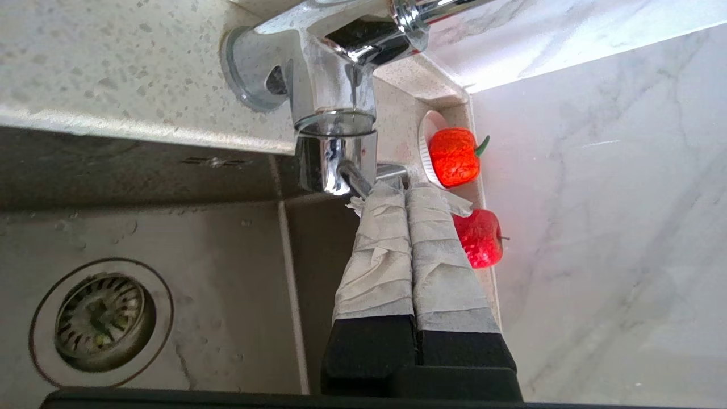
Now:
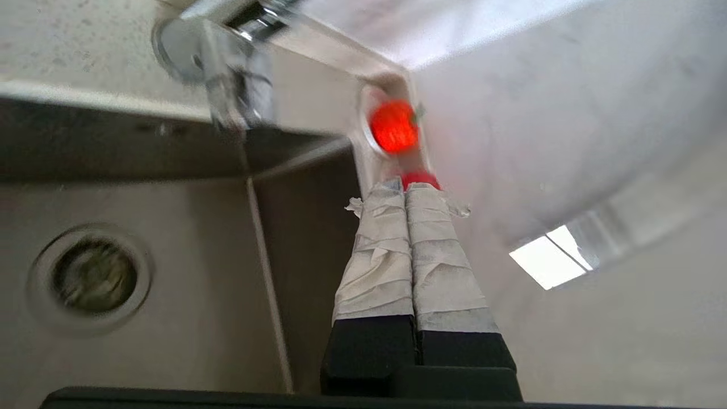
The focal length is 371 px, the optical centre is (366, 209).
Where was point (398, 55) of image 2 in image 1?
[466, 78]
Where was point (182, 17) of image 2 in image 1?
[261, 27]
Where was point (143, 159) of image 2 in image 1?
[179, 185]
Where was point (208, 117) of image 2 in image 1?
[274, 148]
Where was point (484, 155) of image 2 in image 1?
[551, 196]
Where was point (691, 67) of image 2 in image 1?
out of view
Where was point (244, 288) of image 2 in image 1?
[270, 326]
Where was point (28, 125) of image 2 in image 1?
[53, 158]
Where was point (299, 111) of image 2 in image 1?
hidden
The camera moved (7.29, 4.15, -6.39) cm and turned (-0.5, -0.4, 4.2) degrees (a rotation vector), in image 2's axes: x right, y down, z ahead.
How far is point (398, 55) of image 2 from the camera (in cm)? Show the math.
Same point in image 1: (466, 78)
Lens distortion: small
Without the rotation = (466, 78) rotated by (0.5, 0.4, -4.2) degrees = (459, 67)
Disparity in x = 459 - 398 = 61 px
Pixels from centre = 459 - 366 = 93 px
Depth = (focal length * move right - pixels from centre * move ahead) / disparity = (371 * 7.29 - 93 * (-6.39)) / 61 = (2704.59 - (-594.27)) / 61 = 3298.86 / 61 = 54.1 cm
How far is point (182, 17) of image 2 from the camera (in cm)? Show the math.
Same point in image 1: (261, 27)
Lens distortion: small
Without the rotation = (261, 27) rotated by (0.5, 0.4, -4.2) degrees = (250, 31)
Disparity in x = 250 - 182 = 68 px
Pixels from centre = 250 - 366 = -116 px
Depth = (focal length * move right - pixels from centre * move ahead) / disparity = (371 * 7.29 - (-116) * (-6.39)) / 68 = (2704.59 - 741.24) / 68 = 1963.35 / 68 = 28.9 cm
